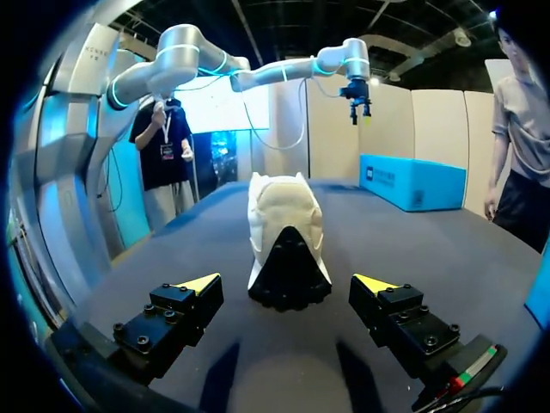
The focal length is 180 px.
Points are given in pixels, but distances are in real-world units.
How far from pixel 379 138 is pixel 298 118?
986 mm

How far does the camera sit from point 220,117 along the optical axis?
1.581 metres

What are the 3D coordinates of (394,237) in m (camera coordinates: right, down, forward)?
(0.205, 0.048, 0.298)

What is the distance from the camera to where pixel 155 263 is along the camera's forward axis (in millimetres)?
232

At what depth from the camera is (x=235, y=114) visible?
1635 mm

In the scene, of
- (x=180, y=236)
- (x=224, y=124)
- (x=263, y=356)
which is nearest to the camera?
(x=263, y=356)

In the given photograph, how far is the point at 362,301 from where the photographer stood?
0.090 meters

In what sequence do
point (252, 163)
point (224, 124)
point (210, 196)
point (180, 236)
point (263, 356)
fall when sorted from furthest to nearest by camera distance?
1. point (252, 163)
2. point (224, 124)
3. point (210, 196)
4. point (180, 236)
5. point (263, 356)

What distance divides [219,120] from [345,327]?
1.937 meters

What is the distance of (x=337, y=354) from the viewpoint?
0.110m

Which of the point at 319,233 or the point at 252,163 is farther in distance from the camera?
the point at 252,163

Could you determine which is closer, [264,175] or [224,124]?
[224,124]

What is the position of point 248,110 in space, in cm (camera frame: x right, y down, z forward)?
(-40.5, -106.7, 166.7)

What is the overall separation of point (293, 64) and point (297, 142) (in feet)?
4.263

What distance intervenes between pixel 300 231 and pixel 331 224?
0.233m

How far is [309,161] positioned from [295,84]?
896 millimetres

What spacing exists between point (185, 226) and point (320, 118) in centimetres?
177.0

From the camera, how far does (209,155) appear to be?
6.717ft

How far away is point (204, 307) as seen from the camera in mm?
85

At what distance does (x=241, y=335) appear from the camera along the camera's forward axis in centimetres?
13.3

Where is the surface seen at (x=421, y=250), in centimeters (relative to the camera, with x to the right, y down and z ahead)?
(22.9, 6.7, 24.1)

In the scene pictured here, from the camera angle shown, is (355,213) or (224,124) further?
(224,124)

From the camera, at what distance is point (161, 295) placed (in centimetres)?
6.5
